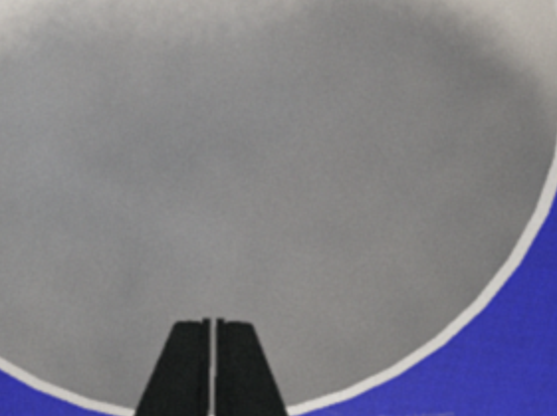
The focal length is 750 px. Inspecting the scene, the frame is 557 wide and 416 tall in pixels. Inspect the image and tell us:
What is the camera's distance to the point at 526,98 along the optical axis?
17.9 centimetres

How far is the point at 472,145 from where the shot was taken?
198 millimetres

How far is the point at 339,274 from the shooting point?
0.219 metres

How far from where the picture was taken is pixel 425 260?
206 mm

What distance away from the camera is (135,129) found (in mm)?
218

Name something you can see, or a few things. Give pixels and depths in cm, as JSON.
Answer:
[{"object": "bowl", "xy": [201, 60], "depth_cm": 21.0}]

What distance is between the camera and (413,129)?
8.29 inches

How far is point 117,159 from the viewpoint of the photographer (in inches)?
8.68

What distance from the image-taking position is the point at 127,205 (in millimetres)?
224
